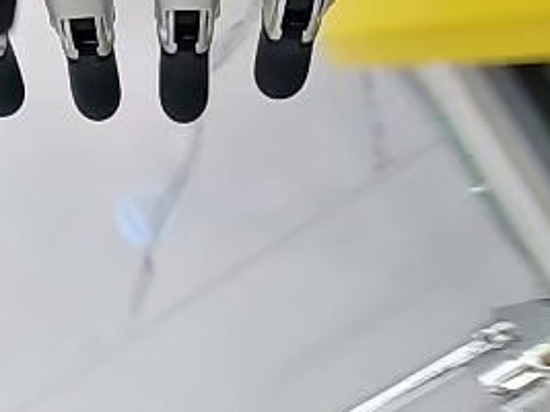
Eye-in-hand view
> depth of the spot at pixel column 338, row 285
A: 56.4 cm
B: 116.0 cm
A
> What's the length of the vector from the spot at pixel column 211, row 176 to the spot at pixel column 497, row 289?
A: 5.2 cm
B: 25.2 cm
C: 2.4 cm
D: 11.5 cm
B
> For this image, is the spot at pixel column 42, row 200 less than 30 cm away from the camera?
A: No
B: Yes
A
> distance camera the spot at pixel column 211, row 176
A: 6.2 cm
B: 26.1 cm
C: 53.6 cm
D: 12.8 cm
C
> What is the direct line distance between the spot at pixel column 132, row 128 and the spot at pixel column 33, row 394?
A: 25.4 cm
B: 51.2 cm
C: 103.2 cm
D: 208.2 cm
A
